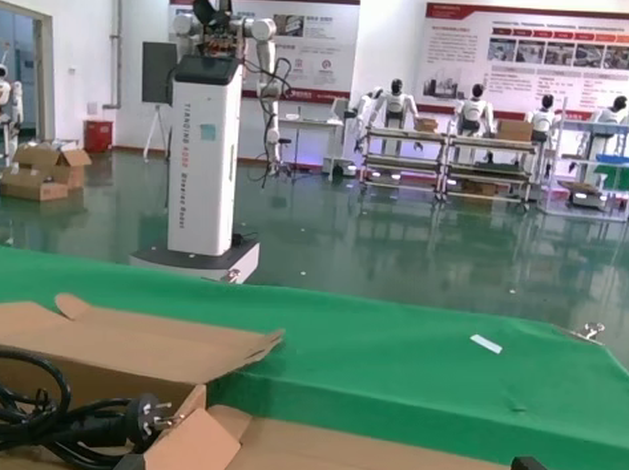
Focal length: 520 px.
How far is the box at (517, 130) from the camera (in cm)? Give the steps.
Real size ≈ 38.0 cm
Opposite edges: (497, 128), (533, 133)
Size in pixels = √((533 − 497)² + (133 − 128)²) = 36 px
Depth = focal length × real size / size in pixels = 520 × 38.0 / 36 = 548.9 cm
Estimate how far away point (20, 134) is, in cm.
604.9
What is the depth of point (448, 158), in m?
5.870
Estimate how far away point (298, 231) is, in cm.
427.9
